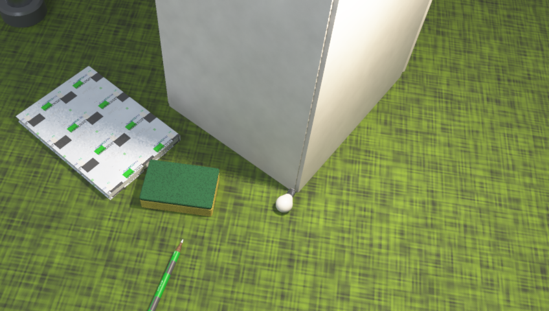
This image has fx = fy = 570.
camera to the bulb at (285, 201) distance pls
Answer: The depth is 32.7 inches.
Work out how far the sponge at (180, 188) is from the camera's viewpoint.
Answer: It's about 32.5 inches away.
Depth of the spot at (393, 74) from the viewer?
Answer: Roughly 37.8 inches.
So how far away from us is the spot at (111, 107) in this picture?
Answer: 36.1 inches.
Tell which is farther away: the spot at (422, 60) or the book at (99, 131).
Answer: The more distant is the spot at (422, 60).
